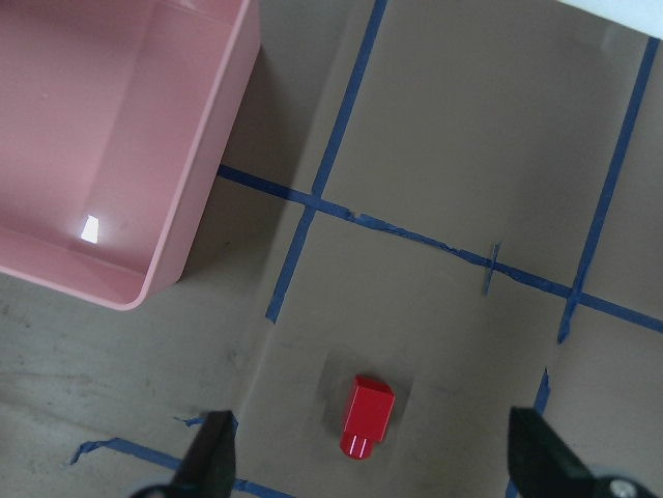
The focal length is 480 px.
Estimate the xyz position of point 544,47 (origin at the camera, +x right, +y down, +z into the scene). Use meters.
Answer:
(0.180, -0.172, 0.410)

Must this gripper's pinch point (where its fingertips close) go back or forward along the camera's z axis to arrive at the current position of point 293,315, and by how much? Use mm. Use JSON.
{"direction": "forward", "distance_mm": 238}

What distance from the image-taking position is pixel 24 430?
0.390 meters

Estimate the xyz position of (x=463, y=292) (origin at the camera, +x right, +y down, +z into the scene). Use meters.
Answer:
(0.109, 0.036, 0.403)

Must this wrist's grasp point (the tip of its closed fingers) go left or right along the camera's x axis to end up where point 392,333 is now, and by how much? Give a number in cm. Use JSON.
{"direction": "right", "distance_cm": 3.7}

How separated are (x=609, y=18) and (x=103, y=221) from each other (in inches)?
18.08

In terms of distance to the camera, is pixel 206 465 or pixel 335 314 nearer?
pixel 206 465

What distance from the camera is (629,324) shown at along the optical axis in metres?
0.407

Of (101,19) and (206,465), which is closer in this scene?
(206,465)

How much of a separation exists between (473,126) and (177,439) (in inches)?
14.06

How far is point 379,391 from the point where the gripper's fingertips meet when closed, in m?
0.216

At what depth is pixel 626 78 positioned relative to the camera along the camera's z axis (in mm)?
411

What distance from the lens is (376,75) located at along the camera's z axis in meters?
0.405

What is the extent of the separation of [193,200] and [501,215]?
0.249 metres

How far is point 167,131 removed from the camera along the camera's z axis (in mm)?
396

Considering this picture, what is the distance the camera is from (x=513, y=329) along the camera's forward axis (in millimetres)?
404

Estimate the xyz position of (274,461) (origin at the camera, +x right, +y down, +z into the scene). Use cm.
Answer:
(-4.9, 17.4, 39.5)

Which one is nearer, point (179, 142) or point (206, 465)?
point (206, 465)

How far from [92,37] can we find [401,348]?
0.362 metres

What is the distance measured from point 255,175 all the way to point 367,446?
0.766 feet

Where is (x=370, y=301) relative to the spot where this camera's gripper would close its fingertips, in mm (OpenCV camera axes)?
(19, -14, 241)

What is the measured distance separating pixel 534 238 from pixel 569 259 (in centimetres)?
3.5

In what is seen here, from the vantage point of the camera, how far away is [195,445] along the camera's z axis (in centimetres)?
12.6

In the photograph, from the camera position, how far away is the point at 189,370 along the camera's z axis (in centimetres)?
39.5

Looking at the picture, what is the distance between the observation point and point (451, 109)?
406 mm
